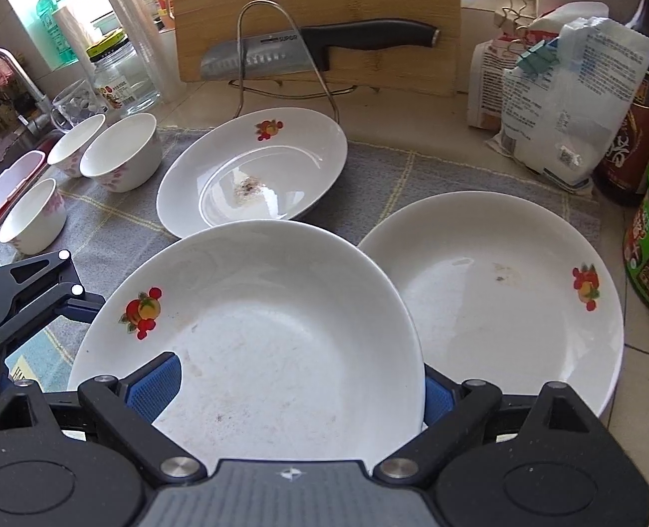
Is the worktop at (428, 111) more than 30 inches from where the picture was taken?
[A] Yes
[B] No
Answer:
[B]
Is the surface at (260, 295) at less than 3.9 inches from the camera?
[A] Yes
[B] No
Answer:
[B]
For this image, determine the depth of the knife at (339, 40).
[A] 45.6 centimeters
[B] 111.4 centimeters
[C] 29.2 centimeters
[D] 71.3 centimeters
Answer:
[C]
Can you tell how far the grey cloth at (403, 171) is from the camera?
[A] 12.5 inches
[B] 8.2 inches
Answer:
[A]
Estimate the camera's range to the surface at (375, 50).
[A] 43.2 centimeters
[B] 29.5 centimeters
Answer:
[B]
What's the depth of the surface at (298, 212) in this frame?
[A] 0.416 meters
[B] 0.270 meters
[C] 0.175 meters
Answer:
[B]
